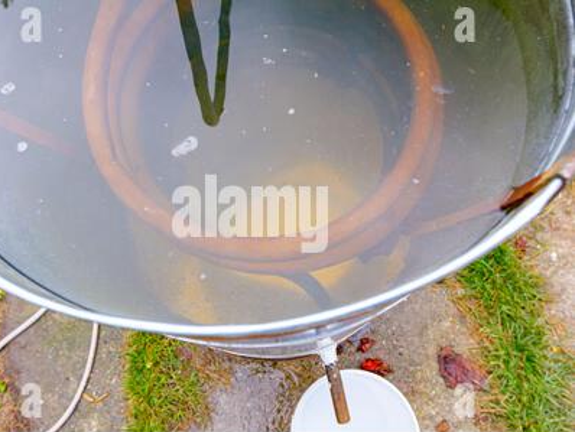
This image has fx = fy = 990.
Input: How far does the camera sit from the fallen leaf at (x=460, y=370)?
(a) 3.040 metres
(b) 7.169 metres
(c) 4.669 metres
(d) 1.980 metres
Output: (d) 1.980 metres
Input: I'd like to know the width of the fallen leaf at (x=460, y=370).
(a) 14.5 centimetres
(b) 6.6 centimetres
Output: (b) 6.6 centimetres
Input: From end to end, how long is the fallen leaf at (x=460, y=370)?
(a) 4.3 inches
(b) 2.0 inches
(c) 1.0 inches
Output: (a) 4.3 inches
